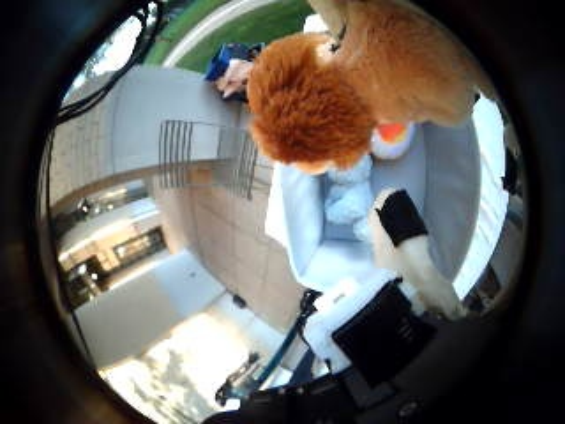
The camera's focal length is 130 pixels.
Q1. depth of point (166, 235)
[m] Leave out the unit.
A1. 4.0

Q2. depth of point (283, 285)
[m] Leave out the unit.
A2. 1.7

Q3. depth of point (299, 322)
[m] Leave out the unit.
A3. 0.6

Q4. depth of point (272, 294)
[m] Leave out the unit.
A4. 1.9

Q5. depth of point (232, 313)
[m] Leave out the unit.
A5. 2.4

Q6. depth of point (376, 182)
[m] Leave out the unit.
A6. 0.2

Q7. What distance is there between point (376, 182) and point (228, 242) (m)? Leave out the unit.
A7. 2.1

